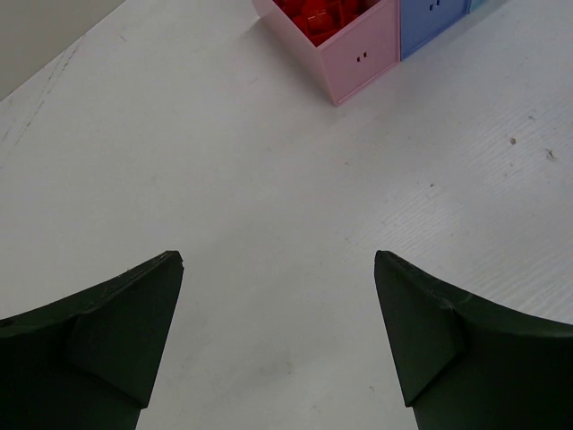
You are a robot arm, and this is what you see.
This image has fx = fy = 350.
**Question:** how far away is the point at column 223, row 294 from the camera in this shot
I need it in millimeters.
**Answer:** 311 mm

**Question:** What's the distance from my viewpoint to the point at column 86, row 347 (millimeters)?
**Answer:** 81 mm

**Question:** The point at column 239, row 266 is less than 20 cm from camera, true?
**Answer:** No

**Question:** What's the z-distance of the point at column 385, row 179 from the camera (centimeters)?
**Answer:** 29.8 cm

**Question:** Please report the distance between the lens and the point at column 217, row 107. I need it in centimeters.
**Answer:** 38.1 cm

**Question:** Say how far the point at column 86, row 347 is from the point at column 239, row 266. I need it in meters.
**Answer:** 0.233 m

